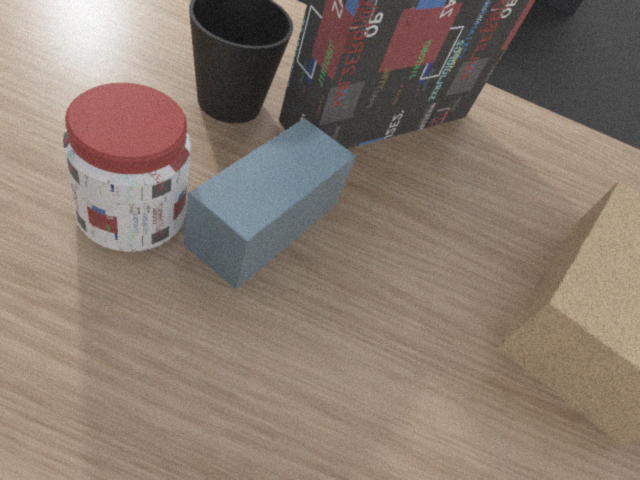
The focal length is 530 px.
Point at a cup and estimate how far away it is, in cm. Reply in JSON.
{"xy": [234, 66], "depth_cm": 43.2}
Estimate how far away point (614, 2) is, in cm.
262.2
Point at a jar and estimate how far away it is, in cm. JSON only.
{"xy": [127, 165], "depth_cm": 31.5}
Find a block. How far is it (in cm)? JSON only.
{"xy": [265, 201], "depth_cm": 36.5}
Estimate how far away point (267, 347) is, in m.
0.367
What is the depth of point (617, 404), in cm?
37.2
